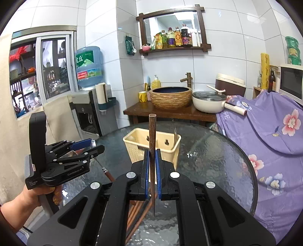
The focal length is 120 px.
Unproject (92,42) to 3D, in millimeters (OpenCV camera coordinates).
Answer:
(-630, -862, 923)

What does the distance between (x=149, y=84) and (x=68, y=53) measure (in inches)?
39.65

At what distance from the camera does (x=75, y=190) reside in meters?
0.295

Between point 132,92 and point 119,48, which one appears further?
point 132,92

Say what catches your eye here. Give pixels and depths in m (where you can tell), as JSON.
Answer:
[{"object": "round glass table", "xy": [218, 157]}, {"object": "dark wooden chopstick", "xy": [152, 132], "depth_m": 0.109}, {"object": "purple floral cloth", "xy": [274, 132]}, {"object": "caddy", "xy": [164, 152], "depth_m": 0.253}]

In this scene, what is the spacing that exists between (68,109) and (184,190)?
4.141ft

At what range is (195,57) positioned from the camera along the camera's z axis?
99.5cm

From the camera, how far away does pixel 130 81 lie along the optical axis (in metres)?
1.109

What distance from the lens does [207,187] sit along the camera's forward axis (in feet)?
0.205

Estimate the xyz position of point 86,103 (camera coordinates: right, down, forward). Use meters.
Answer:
(-0.572, -0.161, 0.902)

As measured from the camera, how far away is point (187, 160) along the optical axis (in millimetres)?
415

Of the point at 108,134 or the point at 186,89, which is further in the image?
the point at 186,89

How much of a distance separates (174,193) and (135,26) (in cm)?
150.4

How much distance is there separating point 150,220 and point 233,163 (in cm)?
35.8

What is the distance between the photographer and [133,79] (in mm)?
1149

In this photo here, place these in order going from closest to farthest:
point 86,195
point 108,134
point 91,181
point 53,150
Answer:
point 86,195 → point 53,150 → point 91,181 → point 108,134

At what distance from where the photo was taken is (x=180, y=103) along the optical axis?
89.0 centimetres

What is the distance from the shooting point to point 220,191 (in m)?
0.056
